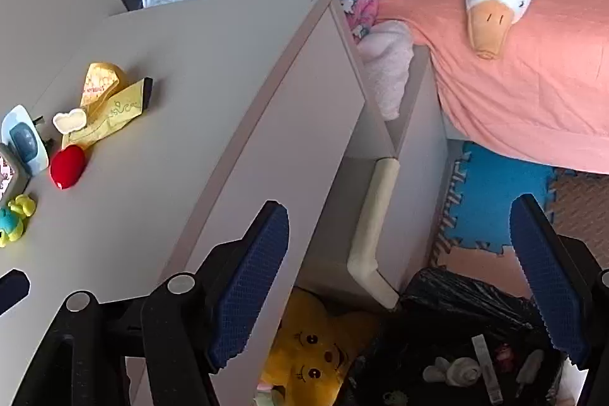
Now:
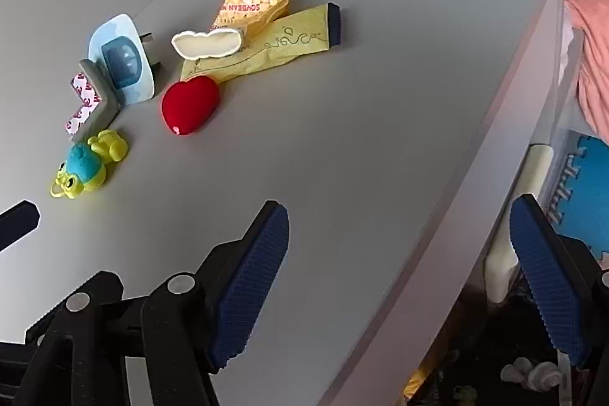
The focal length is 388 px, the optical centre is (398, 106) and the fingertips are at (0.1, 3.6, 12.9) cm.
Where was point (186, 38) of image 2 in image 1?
[60, 118]
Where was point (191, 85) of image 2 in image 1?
[66, 152]
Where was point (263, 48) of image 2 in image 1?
[105, 118]
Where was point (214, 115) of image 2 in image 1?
[83, 172]
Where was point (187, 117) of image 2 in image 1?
[65, 176]
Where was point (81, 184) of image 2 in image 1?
[7, 236]
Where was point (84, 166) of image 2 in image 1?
[7, 222]
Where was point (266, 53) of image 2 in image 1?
[108, 122]
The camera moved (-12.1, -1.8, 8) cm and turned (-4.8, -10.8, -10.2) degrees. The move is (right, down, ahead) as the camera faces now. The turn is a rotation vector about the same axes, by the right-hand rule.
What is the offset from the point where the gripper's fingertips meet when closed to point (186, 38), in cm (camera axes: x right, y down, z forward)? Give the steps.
Match in image 1: (60, 118)
Lens distortion: too large to triangulate
Estimated depth ≈ 26.3 cm
Right of the camera ≈ -16.3 cm
Down from the camera ≈ -5.2 cm
Offset = (right, down, depth) − fingertips = (-16.3, -5.2, 26.3) − (0.1, 3.6, 12.9) = (-16.4, -8.8, 13.4) cm
Between the fingers? no
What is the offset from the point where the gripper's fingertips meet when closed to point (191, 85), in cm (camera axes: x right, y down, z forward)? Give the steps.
Match in image 1: (66, 152)
Lens distortion: too large to triangulate
Estimated depth ≈ 24.9 cm
Right of the camera ≈ -14.9 cm
Down from the camera ≈ -1.5 cm
Offset = (right, down, depth) − fingertips = (-14.9, -1.5, 24.9) − (0.1, 3.6, 12.9) = (-15.0, -5.1, 12.0) cm
Between the fingers? no
